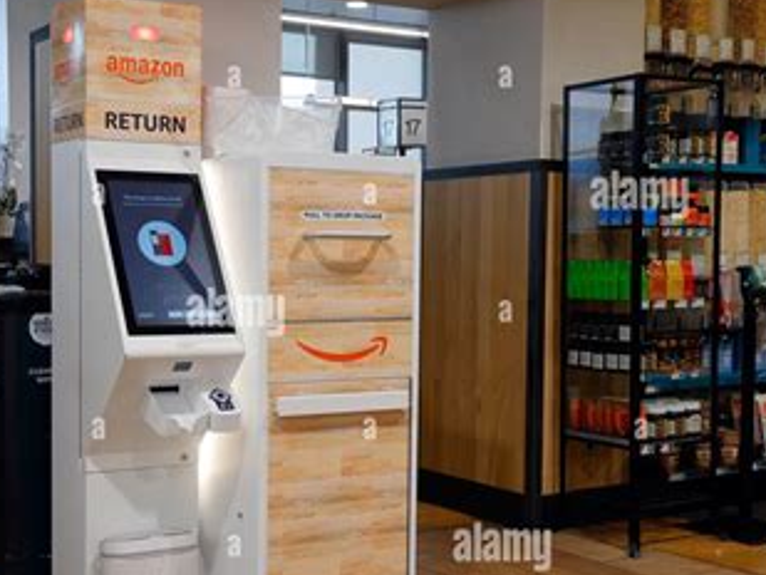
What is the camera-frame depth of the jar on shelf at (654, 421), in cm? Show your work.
Edge pixels: (652, 399), (652, 438)
Physical size across the view ≈ 17.3 cm
Size in the image = 438 − 399 = 39 px
Focal length ≈ 1130 px
Distance from the camera = focal length × physical size ÷ size in the image = 1130 × 17.3 ÷ 39 = 501.3 cm
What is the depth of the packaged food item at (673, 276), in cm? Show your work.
Edge pixels: (674, 258), (676, 300)
Physical size across the view ≈ 18.4 cm
Size in the image = √((676 − 674)² + (300 − 258)²) = 42 px
Distance from the camera = focal length × physical size ÷ size in the image = 1130 × 18.4 ÷ 42 = 495.0 cm
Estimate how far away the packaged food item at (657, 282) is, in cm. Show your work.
Edge pixels: (655, 258), (656, 301)
Physical size across the view ≈ 18.7 cm
Size in the image = √((656 − 655)² + (301 − 258)²) = 43 px
Distance from the camera = focal length × physical size ÷ size in the image = 1130 × 18.7 ÷ 43 = 491.4 cm
